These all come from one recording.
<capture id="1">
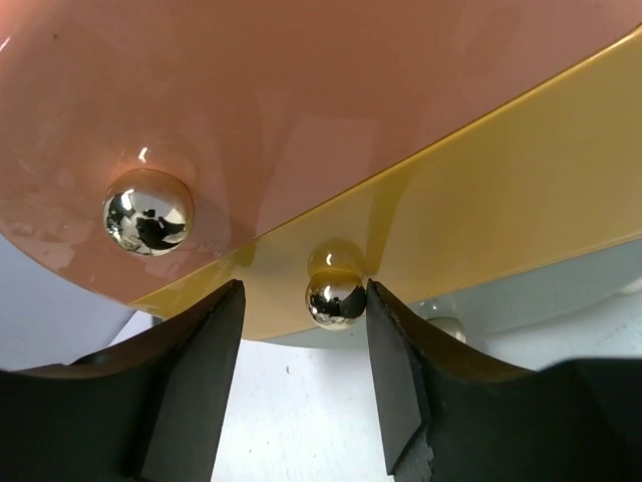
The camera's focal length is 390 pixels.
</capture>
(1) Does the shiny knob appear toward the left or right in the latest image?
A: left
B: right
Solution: A
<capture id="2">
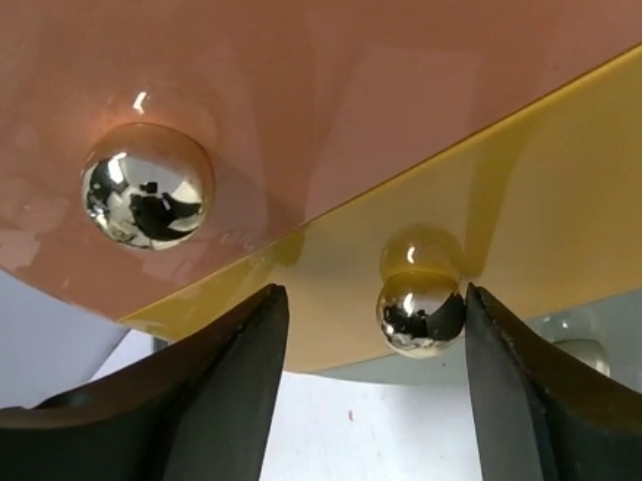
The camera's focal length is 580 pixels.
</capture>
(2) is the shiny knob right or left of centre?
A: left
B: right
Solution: A
